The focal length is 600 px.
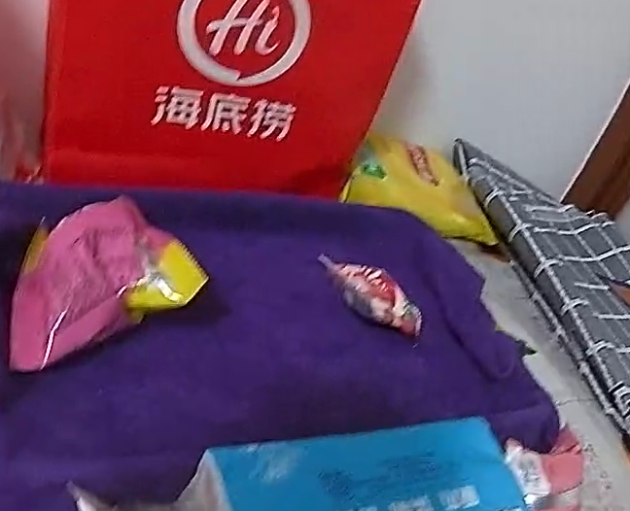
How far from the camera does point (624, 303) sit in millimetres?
597

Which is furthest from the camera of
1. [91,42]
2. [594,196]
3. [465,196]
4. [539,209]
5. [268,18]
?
[594,196]

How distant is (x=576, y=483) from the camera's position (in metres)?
0.293

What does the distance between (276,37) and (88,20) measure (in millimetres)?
117

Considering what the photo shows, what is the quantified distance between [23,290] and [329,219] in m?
0.236

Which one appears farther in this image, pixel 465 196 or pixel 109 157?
pixel 465 196

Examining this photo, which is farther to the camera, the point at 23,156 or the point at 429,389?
the point at 23,156

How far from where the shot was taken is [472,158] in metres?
0.634

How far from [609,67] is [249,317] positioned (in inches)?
22.92

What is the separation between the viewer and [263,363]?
341mm

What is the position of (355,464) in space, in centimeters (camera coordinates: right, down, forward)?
(1.9, 8.3, 23.4)

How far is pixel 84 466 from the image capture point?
0.686 ft

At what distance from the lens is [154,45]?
0.344 metres

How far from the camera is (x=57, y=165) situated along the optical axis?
1.208ft

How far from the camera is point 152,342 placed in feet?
1.057

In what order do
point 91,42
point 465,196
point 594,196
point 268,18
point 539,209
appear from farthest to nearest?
point 594,196
point 539,209
point 465,196
point 268,18
point 91,42

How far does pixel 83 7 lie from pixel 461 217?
37.4 centimetres

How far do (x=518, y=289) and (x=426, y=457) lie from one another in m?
0.331

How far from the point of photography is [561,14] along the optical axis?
0.582 meters

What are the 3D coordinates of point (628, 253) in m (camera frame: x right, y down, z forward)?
(0.392, -0.021, 0.669)

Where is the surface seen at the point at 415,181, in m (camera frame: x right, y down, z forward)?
(0.092, -0.068, 0.534)

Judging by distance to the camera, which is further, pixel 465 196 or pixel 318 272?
pixel 465 196

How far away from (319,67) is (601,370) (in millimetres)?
318
